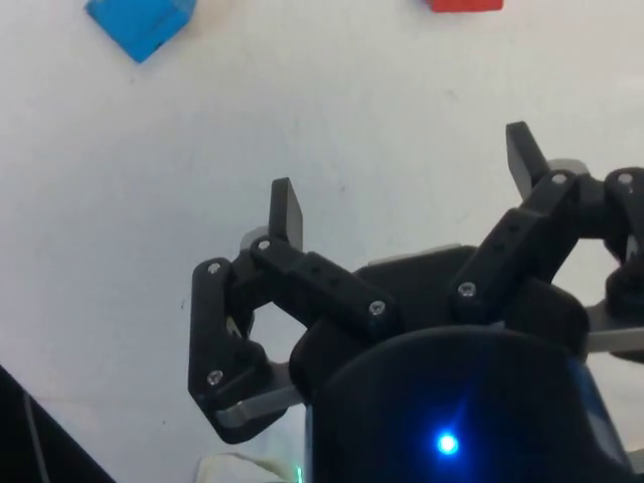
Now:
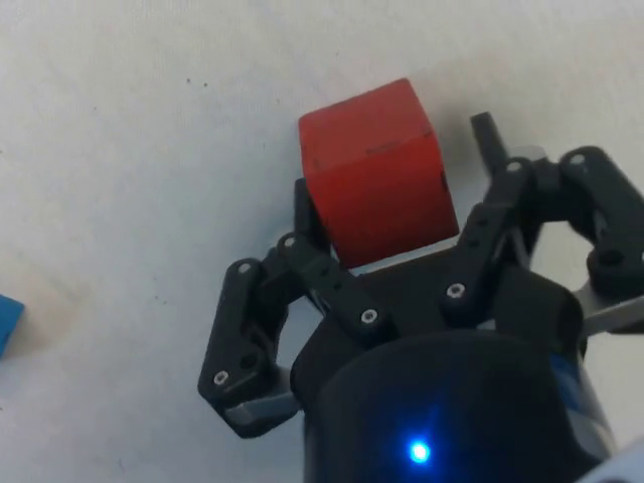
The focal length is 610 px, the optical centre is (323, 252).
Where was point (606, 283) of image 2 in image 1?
on the gripper
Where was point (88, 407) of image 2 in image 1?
[194, 102]
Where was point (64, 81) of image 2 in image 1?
out of view
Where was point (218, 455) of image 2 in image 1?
[260, 177]
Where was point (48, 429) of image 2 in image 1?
[157, 113]
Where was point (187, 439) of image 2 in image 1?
[246, 155]
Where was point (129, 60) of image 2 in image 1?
out of view
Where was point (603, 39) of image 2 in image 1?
out of view
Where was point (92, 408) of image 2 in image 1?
[196, 104]
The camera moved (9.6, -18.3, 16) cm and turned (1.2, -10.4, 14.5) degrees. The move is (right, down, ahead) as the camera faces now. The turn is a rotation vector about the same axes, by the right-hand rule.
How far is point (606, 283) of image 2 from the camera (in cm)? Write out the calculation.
Same point in image 1: it moves with the camera, so can't triangulate
Depth by eye ≈ 14.7 cm
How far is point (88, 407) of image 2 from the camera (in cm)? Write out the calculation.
Same point in image 1: (194, 102)
Lens distortion: small
Without the rotation = (194, 102) rotated by (-1.2, 10.4, -14.5) degrees = (275, 141)
Shift in y = 141 - 407 = -266 px
Pixels from centre = 141 - 252 = -111 px
Depth = (focal length * move down - pixels from centre * move ahead) / shift = (610 * (-18.3) - (-111) * 16) / (-266) = (-11163 - (-1776)) / (-266) = -9387 / (-266) = 35.3 cm
